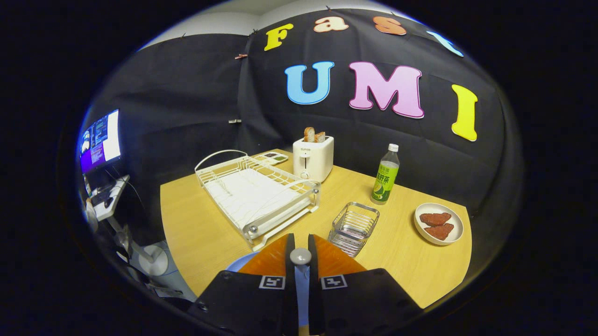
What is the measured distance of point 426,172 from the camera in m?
0.538

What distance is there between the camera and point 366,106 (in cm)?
59.4

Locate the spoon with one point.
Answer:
(300, 256)

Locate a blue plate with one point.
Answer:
(239, 264)

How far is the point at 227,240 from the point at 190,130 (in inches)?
34.33

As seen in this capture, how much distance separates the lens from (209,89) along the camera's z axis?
0.737 m

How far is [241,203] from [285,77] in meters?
0.847

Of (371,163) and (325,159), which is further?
(371,163)

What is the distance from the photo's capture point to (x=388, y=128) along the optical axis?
1.895ft

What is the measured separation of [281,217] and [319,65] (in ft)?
2.748

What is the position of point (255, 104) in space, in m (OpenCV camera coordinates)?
(-0.344, -0.579, 0.966)

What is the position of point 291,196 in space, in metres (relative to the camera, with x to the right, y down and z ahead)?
(-0.038, 0.080, 0.483)

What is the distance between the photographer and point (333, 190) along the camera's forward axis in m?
0.543

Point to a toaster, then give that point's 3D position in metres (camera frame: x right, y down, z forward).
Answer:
(313, 157), at (0.034, -0.064, 0.520)

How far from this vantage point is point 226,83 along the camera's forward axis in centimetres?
81.7

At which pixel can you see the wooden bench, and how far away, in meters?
(196, 224), 0.347 meters

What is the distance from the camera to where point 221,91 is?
81.6cm

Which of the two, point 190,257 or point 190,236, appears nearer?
point 190,257

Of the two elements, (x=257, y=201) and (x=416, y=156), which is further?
(x=416, y=156)

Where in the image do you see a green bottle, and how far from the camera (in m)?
(386, 176), 0.404 m

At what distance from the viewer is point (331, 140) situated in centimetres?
60.5

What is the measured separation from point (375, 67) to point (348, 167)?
0.611 m

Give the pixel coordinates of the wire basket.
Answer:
(353,227)
